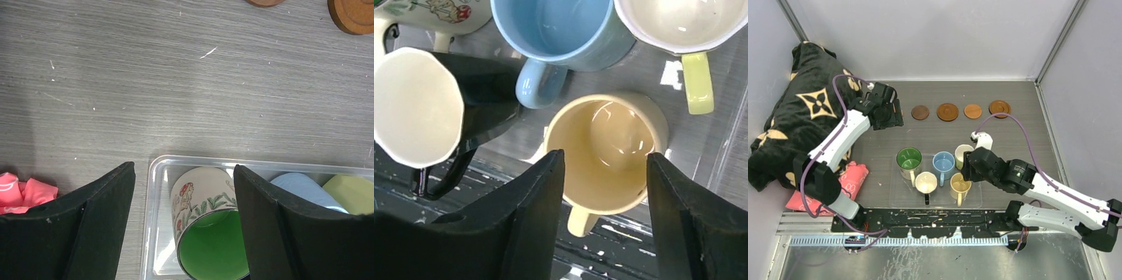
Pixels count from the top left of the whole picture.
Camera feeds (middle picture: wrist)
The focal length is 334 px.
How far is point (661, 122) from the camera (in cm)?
26.0
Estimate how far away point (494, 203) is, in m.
0.086
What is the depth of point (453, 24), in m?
0.294
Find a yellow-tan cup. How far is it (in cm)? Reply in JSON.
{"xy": [607, 154], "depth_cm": 30.9}
